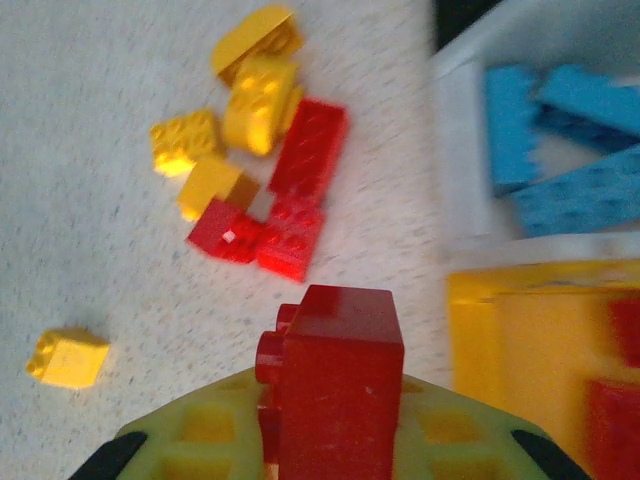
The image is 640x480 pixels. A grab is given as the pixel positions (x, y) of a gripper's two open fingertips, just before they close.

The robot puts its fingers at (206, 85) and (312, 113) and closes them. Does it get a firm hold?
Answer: Yes

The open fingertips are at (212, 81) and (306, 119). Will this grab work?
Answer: Yes

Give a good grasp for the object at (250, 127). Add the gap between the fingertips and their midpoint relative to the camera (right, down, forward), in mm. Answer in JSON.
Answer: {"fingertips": [[219, 88], [297, 109]], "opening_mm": 54, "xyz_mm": [-40, -91, 244]}

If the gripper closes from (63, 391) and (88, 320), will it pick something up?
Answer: Yes

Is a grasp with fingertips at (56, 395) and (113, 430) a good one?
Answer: No

